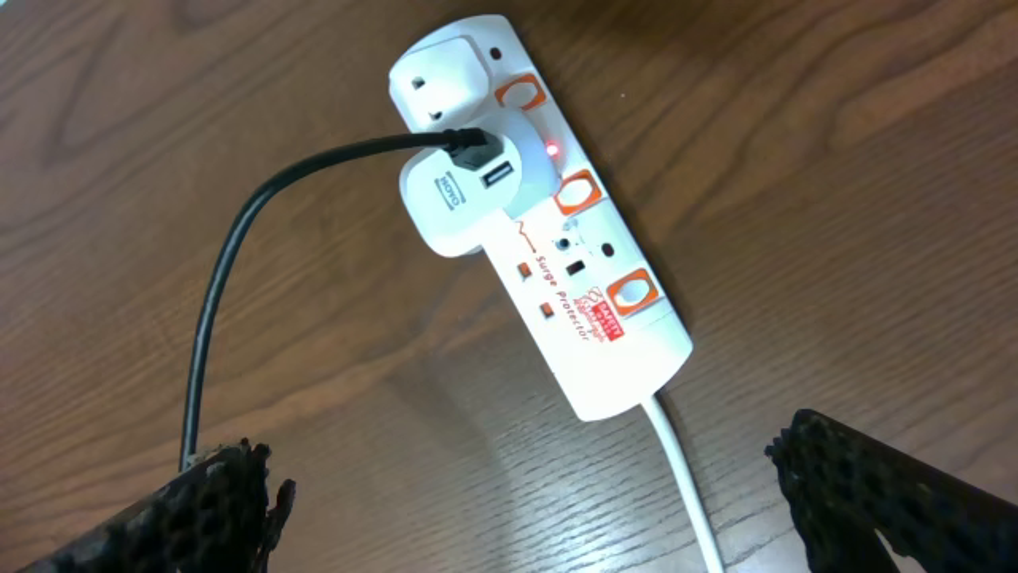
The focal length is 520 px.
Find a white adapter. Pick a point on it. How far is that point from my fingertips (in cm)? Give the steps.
Where the fingertips would meet: at (503, 473), depth ≈ 9.5 cm
White adapter: at (525, 207), depth ≈ 22.2 cm
Forward = object depth - fingertip depth = 22.2 - 9.5 = 12.7 cm
Right of the fingertips ≈ 0.9 cm
Down from the fingertips ≈ -6.8 cm
Distance = √(forward² + right² + down²) = √(12.7² + 0.9² + (-6.8)²) = 14.4 cm
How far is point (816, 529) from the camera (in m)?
0.084
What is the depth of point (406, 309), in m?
0.298
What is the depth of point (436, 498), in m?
0.302
